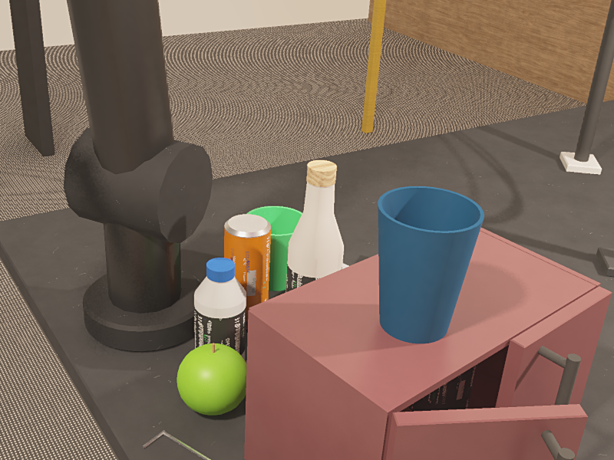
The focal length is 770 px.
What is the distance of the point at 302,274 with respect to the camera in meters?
0.815

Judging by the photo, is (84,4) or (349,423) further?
(84,4)

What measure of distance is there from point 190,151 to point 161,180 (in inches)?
2.14

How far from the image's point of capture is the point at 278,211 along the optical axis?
1019mm

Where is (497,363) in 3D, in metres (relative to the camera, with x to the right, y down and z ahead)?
(0.211, 0.148, 0.846)

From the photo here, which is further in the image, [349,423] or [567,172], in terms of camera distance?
[567,172]

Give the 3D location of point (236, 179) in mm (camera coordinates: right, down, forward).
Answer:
(-121, -86, 1305)

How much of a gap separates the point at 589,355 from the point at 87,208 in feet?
1.754

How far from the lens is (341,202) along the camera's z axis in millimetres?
1251

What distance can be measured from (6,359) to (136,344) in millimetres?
1433

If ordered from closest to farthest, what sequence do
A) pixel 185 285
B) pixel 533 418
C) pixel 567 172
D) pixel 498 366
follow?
pixel 533 418
pixel 498 366
pixel 185 285
pixel 567 172

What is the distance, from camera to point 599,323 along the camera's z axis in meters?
0.729

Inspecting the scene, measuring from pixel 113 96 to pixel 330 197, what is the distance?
0.237m

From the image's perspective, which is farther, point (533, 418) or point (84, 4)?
point (84, 4)

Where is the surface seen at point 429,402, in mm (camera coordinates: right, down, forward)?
(122, 172, 767)

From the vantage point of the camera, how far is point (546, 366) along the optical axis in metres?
0.678

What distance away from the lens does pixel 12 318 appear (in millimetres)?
2294

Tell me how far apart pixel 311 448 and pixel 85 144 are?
15.90 inches

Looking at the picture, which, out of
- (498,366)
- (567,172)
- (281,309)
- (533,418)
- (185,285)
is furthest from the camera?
(567,172)

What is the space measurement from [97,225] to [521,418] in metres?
0.753

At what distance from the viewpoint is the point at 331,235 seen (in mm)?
804

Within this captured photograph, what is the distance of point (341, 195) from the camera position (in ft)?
4.182

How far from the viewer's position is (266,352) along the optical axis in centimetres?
65.0
